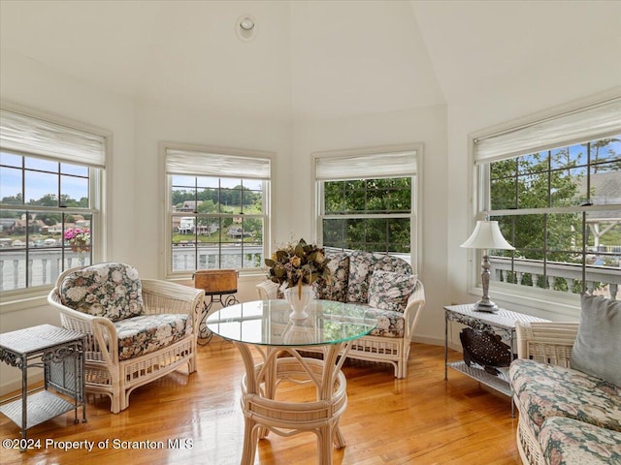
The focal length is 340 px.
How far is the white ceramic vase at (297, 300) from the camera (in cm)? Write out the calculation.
Edges: (301, 285), (301, 320)
Physical size ≈ 22.3 cm
Size in pixels = 320 − 285 = 35 px
Depth = focal length × physical size ÷ size in pixels = 340 × 22.3 ÷ 35 = 216.6 cm
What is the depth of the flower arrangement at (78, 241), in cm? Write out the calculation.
Edges: (64, 239), (91, 239)
Physical size ≈ 25.9 cm
Size in pixels = 91 − 64 = 27 px
Depth = focal length × physical size ÷ size in pixels = 340 × 25.9 ÷ 27 = 326.1 cm
